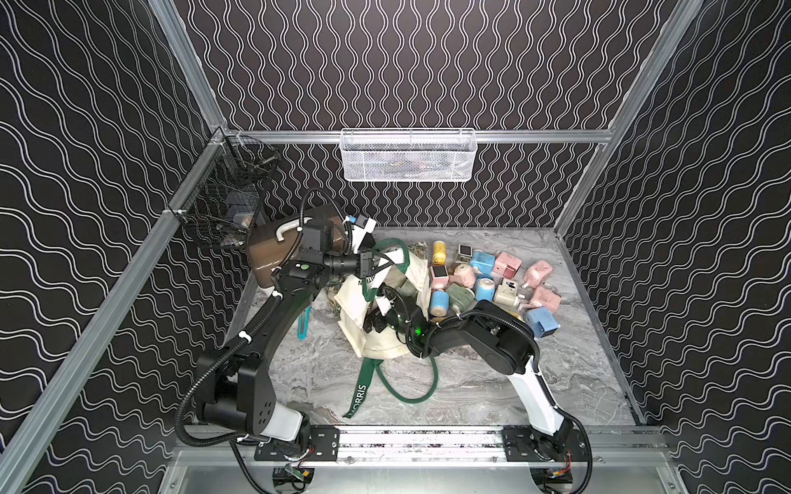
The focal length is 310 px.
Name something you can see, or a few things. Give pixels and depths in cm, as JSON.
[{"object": "pink box pencil sharpener", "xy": [506, 264], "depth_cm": 105.5}, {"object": "pink rounded pencil sharpener", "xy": [536, 274], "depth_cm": 100.5}, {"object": "white wire basket", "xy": [416, 152], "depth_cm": 61.0}]
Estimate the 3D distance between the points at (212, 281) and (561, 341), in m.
1.064
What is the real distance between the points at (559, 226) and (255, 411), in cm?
121.7
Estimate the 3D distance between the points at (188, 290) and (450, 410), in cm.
75.9
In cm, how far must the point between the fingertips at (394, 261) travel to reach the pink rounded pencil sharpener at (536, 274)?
52.5
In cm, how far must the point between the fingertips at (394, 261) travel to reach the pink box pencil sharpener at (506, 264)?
48.2
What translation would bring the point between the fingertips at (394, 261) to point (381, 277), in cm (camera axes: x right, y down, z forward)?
-3.1, 3.9, -1.1
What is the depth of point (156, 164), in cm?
69.8
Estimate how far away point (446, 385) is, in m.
0.852
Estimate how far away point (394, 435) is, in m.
0.786
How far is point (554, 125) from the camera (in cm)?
94.8
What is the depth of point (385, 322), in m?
0.870
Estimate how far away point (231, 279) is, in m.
1.019
